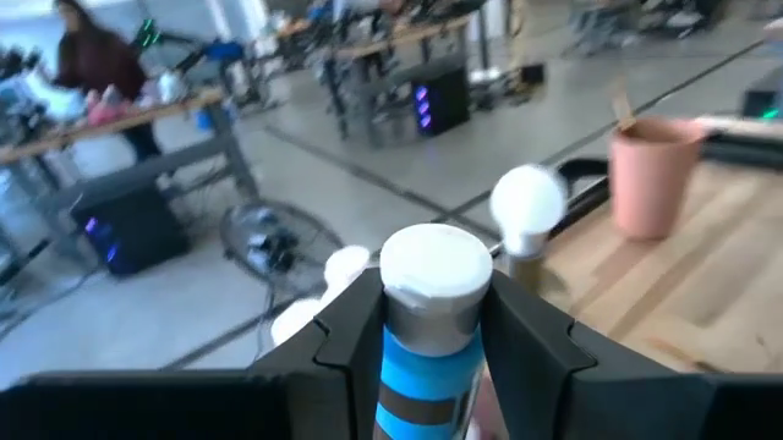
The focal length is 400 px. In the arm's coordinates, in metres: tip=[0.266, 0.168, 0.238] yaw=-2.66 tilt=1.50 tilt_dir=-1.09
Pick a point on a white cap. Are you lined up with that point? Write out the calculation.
White cap: pixel (431, 275)
Where the gripper would land, going straight down: (430, 292)
Error right in the image ~ 0.000 m
Error up in the image ~ -0.015 m, after correcting for the viewing angle (in raw pixels, the point is above the landing spot)
Image right, in the arm's axes = (cos(yaw), sin(yaw)) = (cos(-2.66), sin(-2.66)) = (-0.886, -0.463)
Image up, in the arm's axes = (-sin(yaw), cos(yaw)) = (0.463, -0.886)
Move = error right * image right + error up * image up = 0.000 * (-0.886, -0.463) + (-0.015) * (0.463, -0.886) = (-0.007, 0.013) m
Target = tip + move = (0.266, 0.168) + (-0.007, 0.013) = (0.259, 0.181) m
Distance to move = sqrt((-0.007)**2 + 0.013**2) = 0.015 m
Lined up (within 0.02 m)? 0.015 < 0.02, so yes
